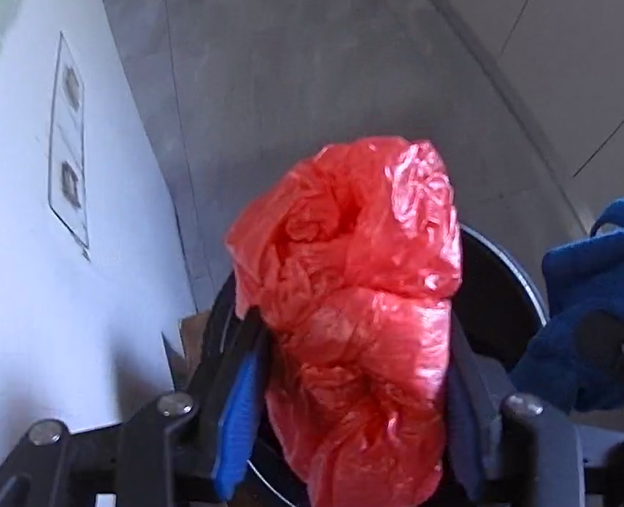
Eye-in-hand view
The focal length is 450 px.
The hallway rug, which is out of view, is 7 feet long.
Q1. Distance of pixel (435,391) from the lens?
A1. About 9 centimetres.

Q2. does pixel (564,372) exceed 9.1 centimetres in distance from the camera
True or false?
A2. true

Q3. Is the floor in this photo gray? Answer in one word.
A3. Yes

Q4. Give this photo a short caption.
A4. Gripper holding a crumpled red bag

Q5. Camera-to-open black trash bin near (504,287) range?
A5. It's 30 centimetres away.

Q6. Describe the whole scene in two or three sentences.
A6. A gripper with dark jaws and blue pads holds a crumpled, shiny red plastic bag above a round black container. The floor is gray, and a white surface with a pair of outlets or switches is on the left. Something blue made of fabric is at the right edge.

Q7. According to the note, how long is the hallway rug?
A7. The hallway rug is 7 feet long.

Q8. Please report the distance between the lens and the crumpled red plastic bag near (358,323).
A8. I'd estimate 9 centimetres.

